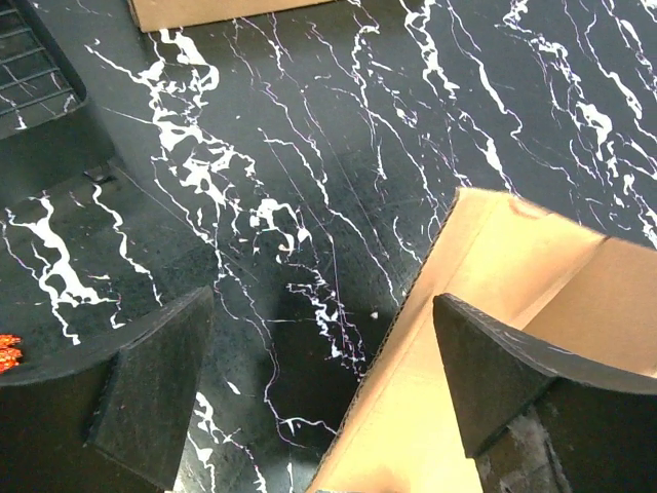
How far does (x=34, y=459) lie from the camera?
2.47 inches

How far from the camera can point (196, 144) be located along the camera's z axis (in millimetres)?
276

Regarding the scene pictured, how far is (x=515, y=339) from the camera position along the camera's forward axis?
0.10 meters

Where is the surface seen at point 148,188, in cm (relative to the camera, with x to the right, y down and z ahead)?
(-11.9, -4.0, 26.1)

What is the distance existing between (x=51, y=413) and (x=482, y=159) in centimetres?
32.7

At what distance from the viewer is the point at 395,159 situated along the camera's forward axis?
308 millimetres

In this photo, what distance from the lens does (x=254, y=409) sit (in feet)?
0.80

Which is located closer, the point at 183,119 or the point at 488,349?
the point at 488,349

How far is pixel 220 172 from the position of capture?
0.28 metres

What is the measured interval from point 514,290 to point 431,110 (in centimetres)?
19.7

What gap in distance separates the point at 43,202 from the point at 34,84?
8.3 cm

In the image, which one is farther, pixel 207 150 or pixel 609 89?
pixel 609 89

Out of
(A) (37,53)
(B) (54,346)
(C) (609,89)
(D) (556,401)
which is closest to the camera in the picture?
(D) (556,401)

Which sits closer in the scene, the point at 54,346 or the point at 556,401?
the point at 556,401

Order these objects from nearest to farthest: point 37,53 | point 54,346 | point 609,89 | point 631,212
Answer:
1. point 54,346
2. point 37,53
3. point 631,212
4. point 609,89

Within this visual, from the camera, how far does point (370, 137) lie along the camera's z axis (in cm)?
30.8

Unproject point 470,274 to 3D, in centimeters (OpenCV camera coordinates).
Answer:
(5.9, 1.0, 16.9)

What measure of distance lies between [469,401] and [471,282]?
0.07 meters

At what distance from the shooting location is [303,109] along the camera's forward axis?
0.30 metres

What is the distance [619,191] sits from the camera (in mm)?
350

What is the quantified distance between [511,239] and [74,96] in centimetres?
28.4

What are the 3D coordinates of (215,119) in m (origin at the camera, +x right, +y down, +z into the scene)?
(-0.082, -0.093, 0.284)

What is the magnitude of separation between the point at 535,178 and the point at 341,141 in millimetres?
168
